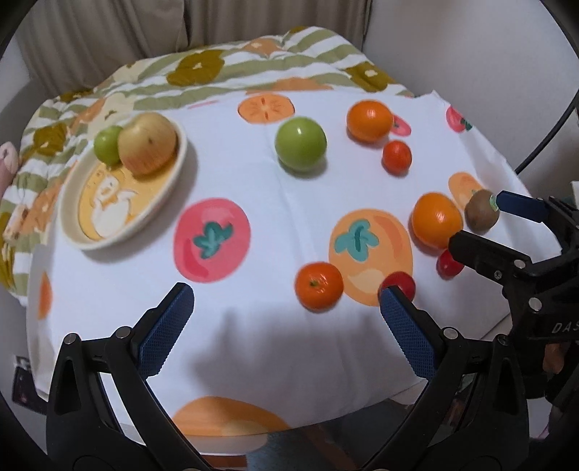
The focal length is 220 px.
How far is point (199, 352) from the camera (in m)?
0.146
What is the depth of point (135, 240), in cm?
18.9
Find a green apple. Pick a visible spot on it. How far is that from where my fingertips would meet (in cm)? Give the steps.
Where the fingertips would meet: at (287, 280), depth ~ 13.1 cm
Green apple: at (300, 139), depth ~ 19.8 cm
Ahead = object depth - fingertip depth = 19.8 - 13.1 = 6.7 cm
Right of the fingertips ~ 1.2 cm
Down from the fingertips ~ -11.1 cm
Straight-line distance = sqrt(ahead**2 + right**2 + down**2) = sqrt(6.7**2 + 1.2**2 + (-11.1)**2) = 13.0 cm
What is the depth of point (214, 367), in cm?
14.2
